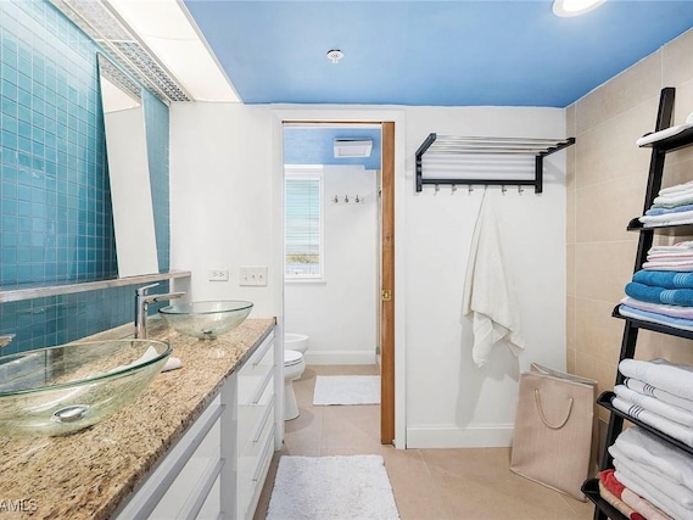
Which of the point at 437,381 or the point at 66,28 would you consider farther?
the point at 437,381

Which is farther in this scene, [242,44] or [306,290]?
[306,290]

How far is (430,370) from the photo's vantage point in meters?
2.40

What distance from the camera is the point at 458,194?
2.39 m

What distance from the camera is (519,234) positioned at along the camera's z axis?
240cm

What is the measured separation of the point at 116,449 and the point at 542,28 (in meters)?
1.93

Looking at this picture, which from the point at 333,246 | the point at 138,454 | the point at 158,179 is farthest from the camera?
the point at 333,246

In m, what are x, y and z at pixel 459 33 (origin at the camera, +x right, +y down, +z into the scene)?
(0.45, -0.91, 1.58)

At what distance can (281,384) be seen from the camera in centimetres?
240

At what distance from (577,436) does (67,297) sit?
238 centimetres

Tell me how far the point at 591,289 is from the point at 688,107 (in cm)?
97

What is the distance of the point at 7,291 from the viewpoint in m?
1.04

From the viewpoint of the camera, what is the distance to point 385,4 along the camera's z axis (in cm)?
139

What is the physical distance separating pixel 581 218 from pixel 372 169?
7.58 feet

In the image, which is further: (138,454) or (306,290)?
(306,290)

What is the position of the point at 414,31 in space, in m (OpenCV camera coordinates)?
(0.27, -0.91, 1.56)

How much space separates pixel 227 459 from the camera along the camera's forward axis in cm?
129

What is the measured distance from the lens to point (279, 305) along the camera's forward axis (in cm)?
234

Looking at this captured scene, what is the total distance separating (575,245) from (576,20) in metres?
1.25

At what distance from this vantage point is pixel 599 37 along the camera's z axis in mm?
1613

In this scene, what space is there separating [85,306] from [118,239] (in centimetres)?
36

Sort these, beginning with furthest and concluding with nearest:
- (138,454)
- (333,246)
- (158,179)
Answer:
(333,246) > (158,179) > (138,454)

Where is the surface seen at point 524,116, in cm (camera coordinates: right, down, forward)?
(108, -87, 239)
